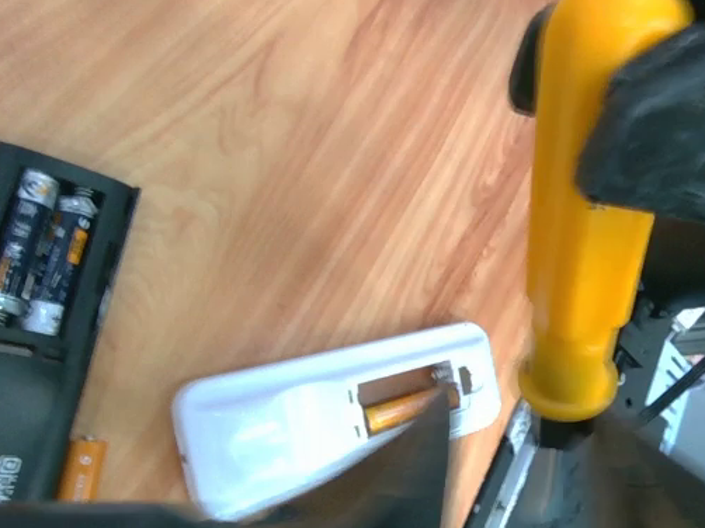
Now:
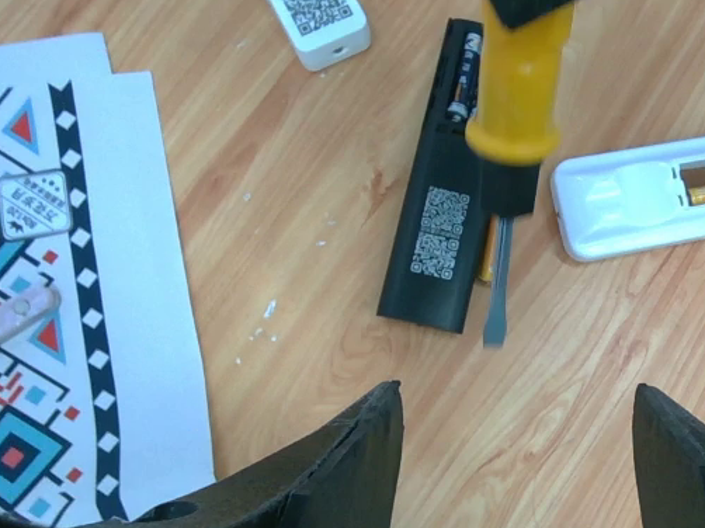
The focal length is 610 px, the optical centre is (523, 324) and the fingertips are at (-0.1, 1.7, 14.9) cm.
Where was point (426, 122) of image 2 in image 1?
out of view
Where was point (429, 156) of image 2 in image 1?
out of view
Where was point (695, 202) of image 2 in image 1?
[374, 430]
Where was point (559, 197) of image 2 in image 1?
[187, 436]
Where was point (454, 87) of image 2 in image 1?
out of view
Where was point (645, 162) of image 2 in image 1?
[314, 382]
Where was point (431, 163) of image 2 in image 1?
out of view
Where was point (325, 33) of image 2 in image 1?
out of view
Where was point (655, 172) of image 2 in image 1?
[328, 397]
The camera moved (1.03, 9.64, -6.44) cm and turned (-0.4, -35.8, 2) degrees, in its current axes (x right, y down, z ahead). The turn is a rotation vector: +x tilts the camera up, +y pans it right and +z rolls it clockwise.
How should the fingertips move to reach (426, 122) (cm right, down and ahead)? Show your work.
Same point in image 1: out of view, so can't triangulate
Depth ≈ 28.3 cm
Right of the camera = (x − centre x) × depth / focal length = (426 − 523) × 28.3 / 610 = -4.5 cm
Down from the camera = (y − centre y) × depth / focal length = (122 − 324) × 28.3 / 610 = -9.4 cm
From the fingertips = (right, down, depth) − fingertips = (-4.5, -9.4, 28.3) − (-0.1, 1.7, 14.9) = (-4.4, -11.1, 13.4) cm
Between the fingers? no
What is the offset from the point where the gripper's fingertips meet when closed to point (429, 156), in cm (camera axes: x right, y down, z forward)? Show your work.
Same point in image 1: out of view, so can't triangulate
Depth ≈ 27.8 cm
Right of the camera = (x − centre x) × depth / focal length = (429 − 523) × 27.8 / 610 = -4.3 cm
Down from the camera = (y − centre y) × depth / focal length = (156 − 324) × 27.8 / 610 = -7.7 cm
From the fingertips = (right, down, depth) − fingertips = (-4.3, -7.7, 27.8) − (-0.1, 1.7, 14.9) = (-4.2, -9.4, 12.9) cm
Between the fingers? no
